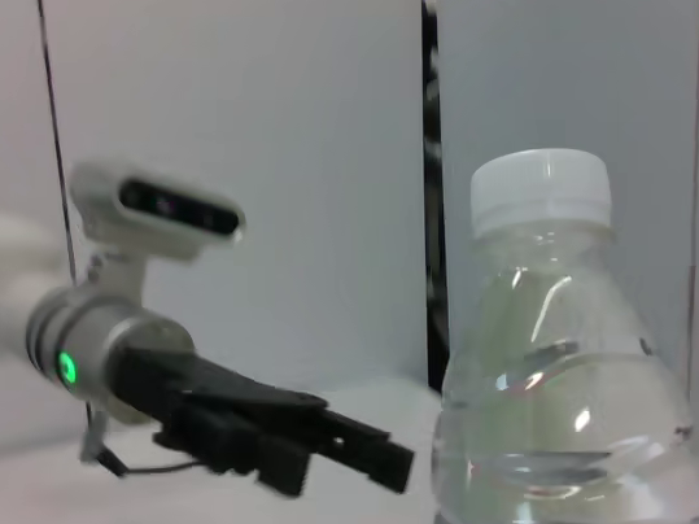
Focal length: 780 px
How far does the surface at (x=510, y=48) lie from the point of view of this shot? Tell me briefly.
It's 753mm away.

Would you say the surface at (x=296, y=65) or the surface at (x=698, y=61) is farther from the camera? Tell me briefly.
The farther one is the surface at (x=296, y=65).

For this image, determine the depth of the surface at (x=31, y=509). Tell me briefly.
It's about 694mm away.

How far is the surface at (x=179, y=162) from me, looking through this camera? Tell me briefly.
Close to 830mm.

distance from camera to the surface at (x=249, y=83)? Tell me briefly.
839mm, roughly.

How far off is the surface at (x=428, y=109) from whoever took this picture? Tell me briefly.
About 922mm from the camera.

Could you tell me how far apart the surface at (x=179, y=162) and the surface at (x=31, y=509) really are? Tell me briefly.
~358mm

